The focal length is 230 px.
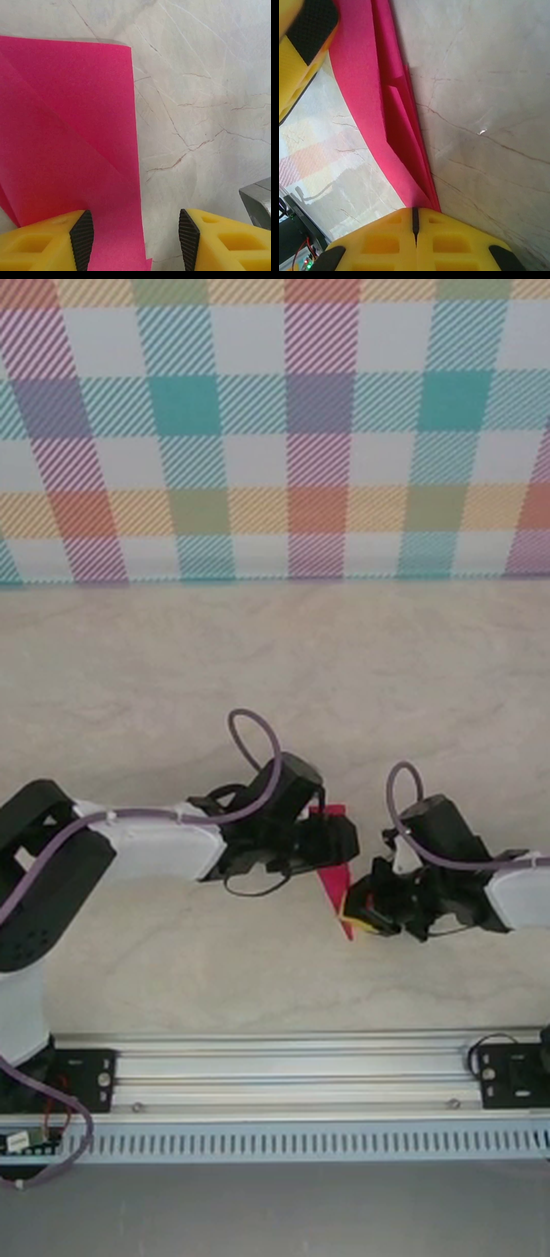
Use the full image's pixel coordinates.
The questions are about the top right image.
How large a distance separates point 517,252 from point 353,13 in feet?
0.284

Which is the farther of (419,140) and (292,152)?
(292,152)

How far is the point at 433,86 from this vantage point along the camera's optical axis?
6.2cm

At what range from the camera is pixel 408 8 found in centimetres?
5.7

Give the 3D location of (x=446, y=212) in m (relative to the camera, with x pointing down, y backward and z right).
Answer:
(0.028, -0.082, 0.012)

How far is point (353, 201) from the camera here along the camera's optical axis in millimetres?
156

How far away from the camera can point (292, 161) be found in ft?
0.889

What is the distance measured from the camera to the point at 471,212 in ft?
0.236

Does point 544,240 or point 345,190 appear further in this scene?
point 345,190

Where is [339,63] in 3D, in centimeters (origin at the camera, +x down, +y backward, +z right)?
(-2.8, -8.8, -2.9)

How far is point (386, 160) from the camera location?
0.305ft

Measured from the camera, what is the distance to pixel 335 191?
181 millimetres

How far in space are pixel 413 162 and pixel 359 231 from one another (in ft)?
0.092

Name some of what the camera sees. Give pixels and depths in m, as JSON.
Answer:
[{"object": "paper", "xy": [375, 111], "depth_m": 0.084}]

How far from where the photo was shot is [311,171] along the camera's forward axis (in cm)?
21.6

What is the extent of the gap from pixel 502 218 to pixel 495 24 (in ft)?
0.163

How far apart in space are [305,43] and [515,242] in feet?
0.304

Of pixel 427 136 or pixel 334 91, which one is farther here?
pixel 334 91
